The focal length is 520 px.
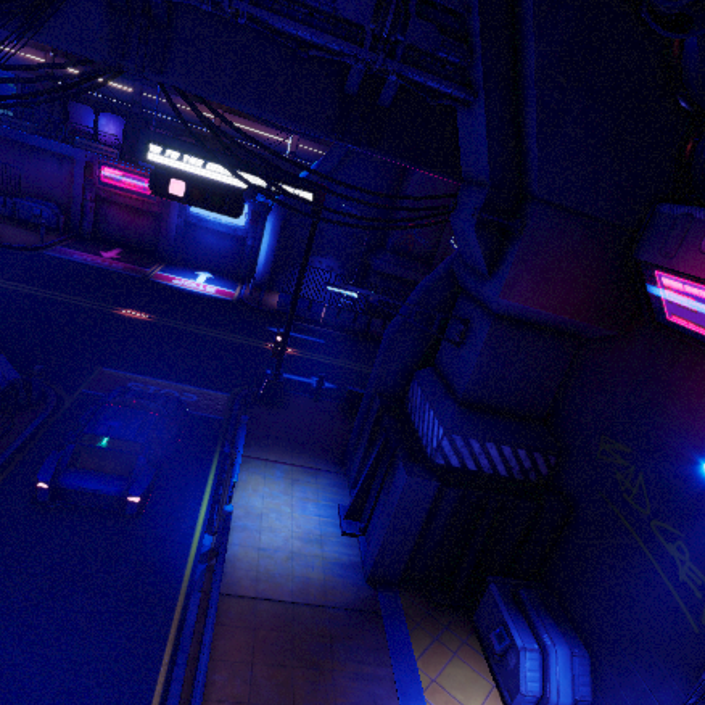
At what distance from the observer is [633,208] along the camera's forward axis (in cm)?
916

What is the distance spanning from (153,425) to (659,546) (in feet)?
33.7

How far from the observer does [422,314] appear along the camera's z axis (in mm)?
13044

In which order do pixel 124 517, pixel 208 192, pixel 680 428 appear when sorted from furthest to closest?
pixel 208 192, pixel 124 517, pixel 680 428

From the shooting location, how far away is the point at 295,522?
12.1 m

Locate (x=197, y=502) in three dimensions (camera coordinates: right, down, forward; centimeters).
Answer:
(-366, 360, 1204)

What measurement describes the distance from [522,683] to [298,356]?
1679cm

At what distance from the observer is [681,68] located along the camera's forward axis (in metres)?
8.33

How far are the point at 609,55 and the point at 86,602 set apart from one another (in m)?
12.5

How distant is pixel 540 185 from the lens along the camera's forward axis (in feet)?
29.1

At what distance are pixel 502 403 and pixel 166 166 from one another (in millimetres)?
11394

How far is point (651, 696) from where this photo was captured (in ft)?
25.6

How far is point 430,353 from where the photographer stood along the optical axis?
1366 cm

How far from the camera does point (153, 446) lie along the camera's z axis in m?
10.9

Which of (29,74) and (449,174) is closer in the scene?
(449,174)

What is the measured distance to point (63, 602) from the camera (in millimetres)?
8652

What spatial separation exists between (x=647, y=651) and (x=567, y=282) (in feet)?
21.2

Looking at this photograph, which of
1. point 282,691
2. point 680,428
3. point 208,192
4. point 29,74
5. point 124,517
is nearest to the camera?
point 282,691

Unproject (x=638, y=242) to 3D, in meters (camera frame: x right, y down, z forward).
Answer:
(5.14, -1.95, 9.31)

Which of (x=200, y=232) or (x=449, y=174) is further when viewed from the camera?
(x=200, y=232)

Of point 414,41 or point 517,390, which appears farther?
point 517,390

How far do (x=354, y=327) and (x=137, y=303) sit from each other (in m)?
11.3

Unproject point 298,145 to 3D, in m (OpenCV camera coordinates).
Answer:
(-3.60, -13.84, 36.11)
